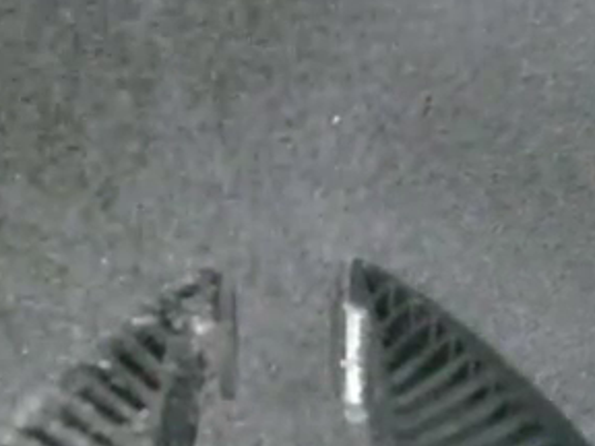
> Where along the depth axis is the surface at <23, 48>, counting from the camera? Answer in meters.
0.146 m
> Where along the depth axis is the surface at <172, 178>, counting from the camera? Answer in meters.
0.155 m
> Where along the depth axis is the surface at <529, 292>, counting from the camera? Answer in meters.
0.163 m
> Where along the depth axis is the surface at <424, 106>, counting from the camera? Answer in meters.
0.149 m
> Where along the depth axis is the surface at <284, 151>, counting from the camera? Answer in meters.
0.152 m
